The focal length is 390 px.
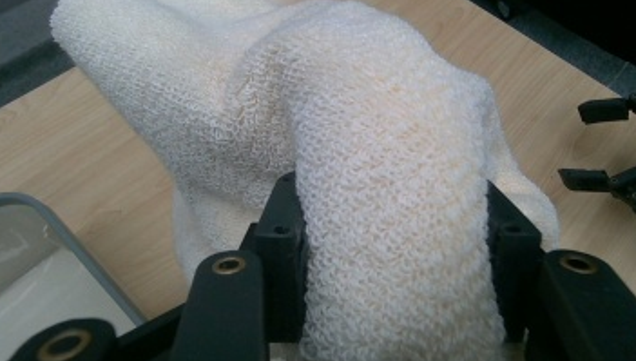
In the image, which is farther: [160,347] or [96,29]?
[96,29]

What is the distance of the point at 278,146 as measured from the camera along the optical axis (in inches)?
3.91

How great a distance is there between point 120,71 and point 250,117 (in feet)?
0.14

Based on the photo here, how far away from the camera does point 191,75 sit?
0.335 feet

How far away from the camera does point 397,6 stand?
50.1 cm

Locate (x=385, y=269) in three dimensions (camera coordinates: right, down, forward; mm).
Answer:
(13, 17, 75)

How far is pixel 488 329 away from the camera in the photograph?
0.07m

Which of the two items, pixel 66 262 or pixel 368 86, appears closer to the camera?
pixel 368 86

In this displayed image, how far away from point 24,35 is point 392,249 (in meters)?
1.57

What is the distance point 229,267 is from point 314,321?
0.02 meters

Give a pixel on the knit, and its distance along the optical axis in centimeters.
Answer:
(381,185), 7.9 centimeters

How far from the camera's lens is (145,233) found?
0.36 meters

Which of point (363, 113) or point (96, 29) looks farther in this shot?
point (96, 29)

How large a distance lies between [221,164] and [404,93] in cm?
5.5

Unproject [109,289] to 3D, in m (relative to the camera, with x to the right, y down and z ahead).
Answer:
(-0.131, 0.069, 0.253)

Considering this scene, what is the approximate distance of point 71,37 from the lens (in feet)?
0.39

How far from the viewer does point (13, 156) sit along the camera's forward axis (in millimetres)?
395

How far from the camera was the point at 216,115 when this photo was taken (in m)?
0.10
